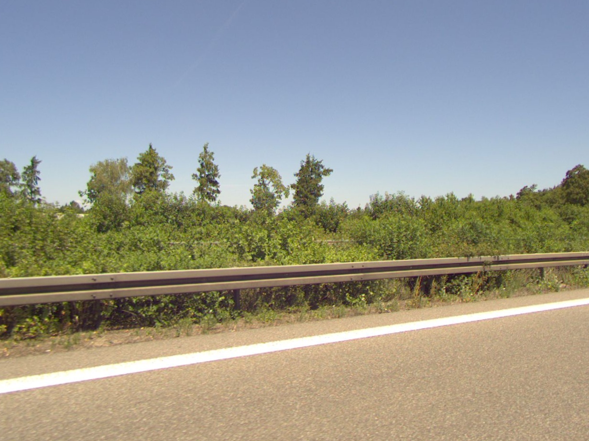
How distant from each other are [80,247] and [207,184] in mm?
56679

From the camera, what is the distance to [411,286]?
30.2 ft

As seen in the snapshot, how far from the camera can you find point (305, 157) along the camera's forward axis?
197ft

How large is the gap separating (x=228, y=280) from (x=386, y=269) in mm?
3040

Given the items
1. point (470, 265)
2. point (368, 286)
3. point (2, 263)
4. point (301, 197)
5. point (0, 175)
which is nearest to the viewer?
point (2, 263)

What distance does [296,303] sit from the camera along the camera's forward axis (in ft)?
24.5

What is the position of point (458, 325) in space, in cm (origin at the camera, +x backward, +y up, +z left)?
(-654, -136, -220)

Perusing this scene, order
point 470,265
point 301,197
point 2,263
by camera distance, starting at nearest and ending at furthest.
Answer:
point 2,263, point 470,265, point 301,197

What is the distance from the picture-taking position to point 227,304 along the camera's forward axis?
22.7 feet

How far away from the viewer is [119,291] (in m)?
5.65

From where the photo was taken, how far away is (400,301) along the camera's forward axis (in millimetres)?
8086

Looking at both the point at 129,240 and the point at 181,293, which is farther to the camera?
the point at 129,240

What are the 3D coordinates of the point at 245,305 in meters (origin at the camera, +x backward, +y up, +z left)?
(-6.96, -1.21, 0.74)

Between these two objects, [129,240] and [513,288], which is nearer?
[129,240]

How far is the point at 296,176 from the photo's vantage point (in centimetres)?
6176

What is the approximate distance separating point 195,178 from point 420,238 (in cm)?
5433

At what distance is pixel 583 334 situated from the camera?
245 inches

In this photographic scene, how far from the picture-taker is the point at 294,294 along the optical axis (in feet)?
24.7

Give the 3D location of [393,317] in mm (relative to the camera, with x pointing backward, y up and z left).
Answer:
(-6794, -1327, -1391)

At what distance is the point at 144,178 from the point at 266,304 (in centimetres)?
5795

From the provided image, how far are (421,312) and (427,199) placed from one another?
42957 millimetres

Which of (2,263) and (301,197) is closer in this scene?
(2,263)

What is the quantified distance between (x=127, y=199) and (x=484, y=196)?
37.1 m
